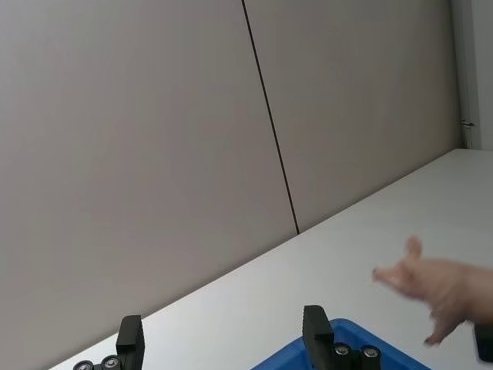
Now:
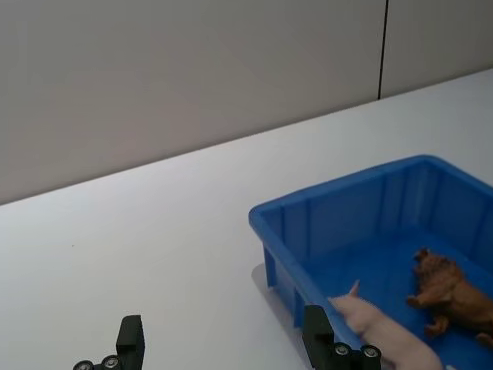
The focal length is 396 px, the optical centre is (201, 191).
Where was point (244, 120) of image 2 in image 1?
[171, 286]
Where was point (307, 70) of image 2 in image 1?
[222, 225]
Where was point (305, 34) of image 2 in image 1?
[211, 194]
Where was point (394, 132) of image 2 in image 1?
[317, 271]
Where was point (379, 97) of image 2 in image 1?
[298, 231]
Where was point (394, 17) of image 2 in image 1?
[290, 162]
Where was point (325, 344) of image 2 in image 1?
on the gripper
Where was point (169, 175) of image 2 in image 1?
hidden
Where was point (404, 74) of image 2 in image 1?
[315, 206]
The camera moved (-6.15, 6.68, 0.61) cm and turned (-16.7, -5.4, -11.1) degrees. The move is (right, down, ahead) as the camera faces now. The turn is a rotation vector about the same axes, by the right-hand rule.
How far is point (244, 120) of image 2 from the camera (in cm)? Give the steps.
Same point in image 1: (171, 286)
Lens distortion: small
Corrected for the turn = (171, 286) rotated by (16.7, 5.4, 11.1) degrees = (203, 166)
Shift in y = 166 - 120 = 46 px
Pixels from centre = 166 - 191 = -25 px
Depth = (focal length * move down - pixels from centre * move ahead) / shift = (396 * 6.68 - (-25) * 0.61) / 46 = (2645.28 - (-15.25)) / 46 = 2660.53 / 46 = 57.8 cm
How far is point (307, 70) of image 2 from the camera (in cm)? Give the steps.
Same point in image 1: (222, 225)
Lens distortion: small
Corrected for the turn = (222, 225) rotated by (16.7, 5.4, 11.1) degrees = (265, 116)
Shift in y = 116 - 70 = 46 px
Pixels from centre = 116 - 191 = -75 px
Depth = (focal length * move down - pixels from centre * move ahead) / shift = (396 * 6.68 - (-75) * 0.61) / 46 = (2645.28 - (-45.75)) / 46 = 2691.03 / 46 = 58.5 cm
